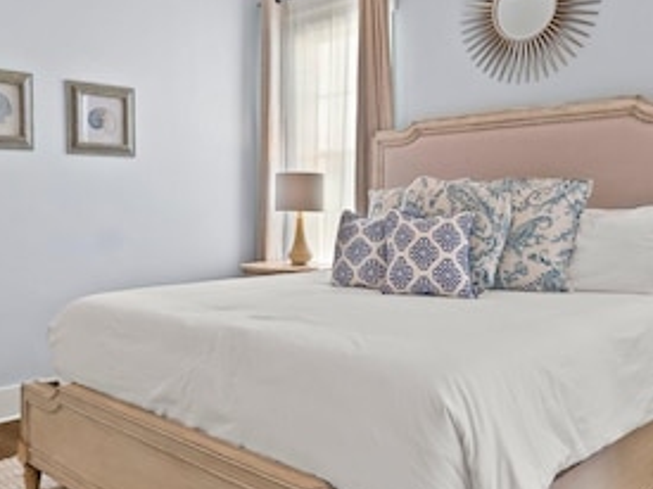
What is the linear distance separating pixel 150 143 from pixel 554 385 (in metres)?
3.16

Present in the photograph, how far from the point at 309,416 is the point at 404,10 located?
3023 millimetres

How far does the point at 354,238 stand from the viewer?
284 cm

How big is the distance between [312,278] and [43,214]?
1621 mm

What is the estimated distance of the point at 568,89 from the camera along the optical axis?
3.21m

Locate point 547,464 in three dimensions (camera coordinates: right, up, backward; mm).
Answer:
(506, -498, -1524)

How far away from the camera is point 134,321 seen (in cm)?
214

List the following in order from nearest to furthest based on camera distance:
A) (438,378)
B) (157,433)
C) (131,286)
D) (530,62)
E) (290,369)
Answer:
(438,378) < (290,369) < (157,433) < (530,62) < (131,286)

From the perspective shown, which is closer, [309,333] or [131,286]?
[309,333]

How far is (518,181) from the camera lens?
2981 millimetres

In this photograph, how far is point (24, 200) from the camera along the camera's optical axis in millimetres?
3600

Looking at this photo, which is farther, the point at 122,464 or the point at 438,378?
the point at 122,464

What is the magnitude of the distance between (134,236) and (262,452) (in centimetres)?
270

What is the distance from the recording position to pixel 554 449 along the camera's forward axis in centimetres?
156

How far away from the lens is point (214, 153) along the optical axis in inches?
178

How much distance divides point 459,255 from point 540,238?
1.31ft

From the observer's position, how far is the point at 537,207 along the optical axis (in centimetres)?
277

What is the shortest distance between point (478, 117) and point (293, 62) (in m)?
1.63

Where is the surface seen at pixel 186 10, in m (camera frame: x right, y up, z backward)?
(-0.90, 1.52, -4.27)

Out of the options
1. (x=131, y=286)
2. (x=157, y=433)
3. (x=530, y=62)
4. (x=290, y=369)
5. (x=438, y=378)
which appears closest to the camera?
(x=438, y=378)

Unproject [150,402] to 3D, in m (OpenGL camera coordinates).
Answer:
(-0.52, -0.46, -2.01)

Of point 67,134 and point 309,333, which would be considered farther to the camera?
point 67,134

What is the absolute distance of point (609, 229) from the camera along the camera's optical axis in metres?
2.65
